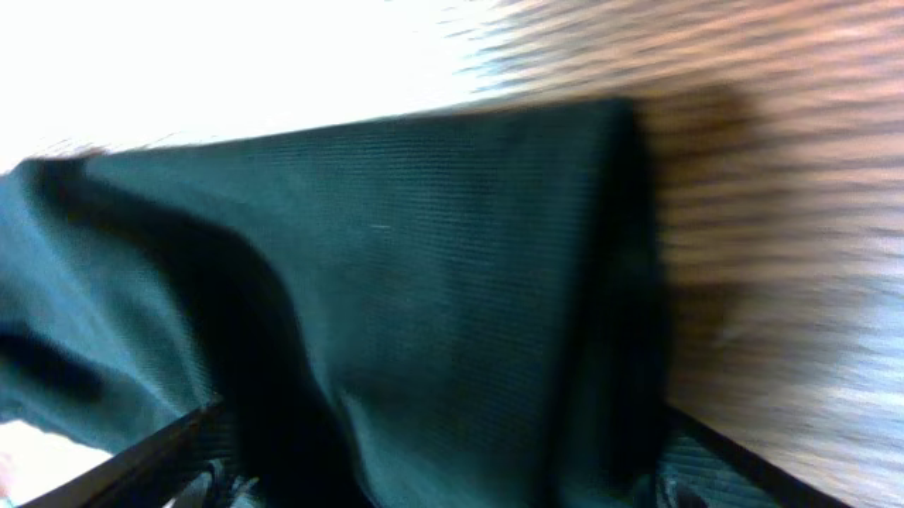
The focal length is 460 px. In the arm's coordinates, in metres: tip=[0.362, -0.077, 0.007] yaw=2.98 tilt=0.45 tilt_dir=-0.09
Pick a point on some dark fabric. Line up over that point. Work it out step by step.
Dark fabric: at (384, 277)
Going straight down, the gripper lands at: (446, 420)
Gap right in the image ≈ -0.019 m
Gap up in the image ≈ 0.024 m
Image right, in the arm's axes = (cos(yaw), sin(yaw)) = (cos(2.98), sin(2.98)) = (-0.987, 0.161)
Image up, in the arm's axes = (-sin(yaw), cos(yaw)) = (-0.161, -0.987)
Move = gap right × image right + gap up × image up = -0.019 × (-0.987, 0.161) + 0.024 × (-0.161, -0.987) = (0.015, -0.027) m
Target = tip + move = (0.362, -0.077) + (0.015, -0.027) = (0.377, -0.104) m
Distance to move = √(0.015² + (-0.027)²) = 0.031 m
Already lined up (within 0.02 m)? 0.031 ≥ 0.02, so no
